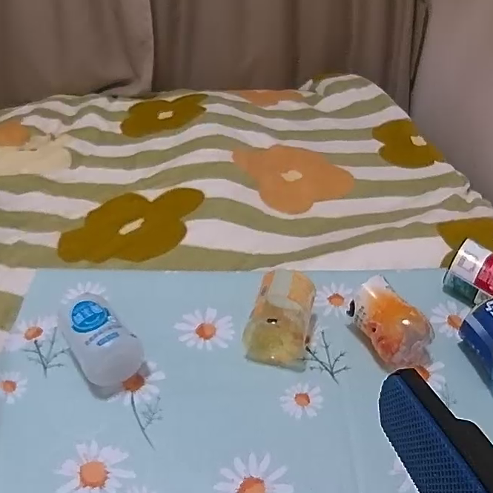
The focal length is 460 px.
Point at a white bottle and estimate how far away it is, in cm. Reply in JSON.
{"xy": [104, 341], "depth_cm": 39.3}
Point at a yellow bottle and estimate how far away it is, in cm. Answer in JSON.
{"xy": [279, 328], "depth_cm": 40.5}
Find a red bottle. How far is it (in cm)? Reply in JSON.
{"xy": [486, 274], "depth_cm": 44.6}
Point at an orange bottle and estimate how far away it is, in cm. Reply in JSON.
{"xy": [391, 330], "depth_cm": 40.1}
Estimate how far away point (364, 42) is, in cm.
152.0
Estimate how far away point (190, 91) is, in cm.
147.7
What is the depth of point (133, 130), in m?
1.315
